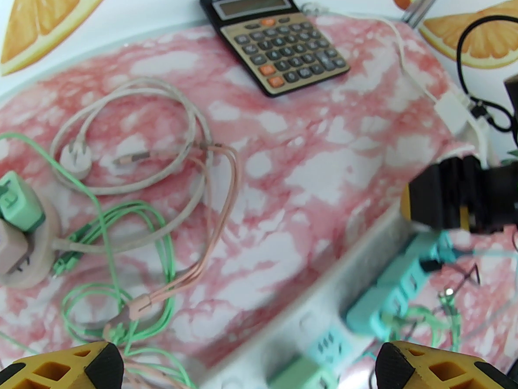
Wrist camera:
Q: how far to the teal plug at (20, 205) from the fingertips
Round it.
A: 8 inches
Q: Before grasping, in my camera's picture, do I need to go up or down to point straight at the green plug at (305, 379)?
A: Down
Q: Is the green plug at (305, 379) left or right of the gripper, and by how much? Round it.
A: Right 2 inches
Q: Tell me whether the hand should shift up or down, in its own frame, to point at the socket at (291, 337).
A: Down
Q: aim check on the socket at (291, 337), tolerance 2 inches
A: No
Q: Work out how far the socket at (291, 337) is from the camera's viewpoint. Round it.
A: 9 inches
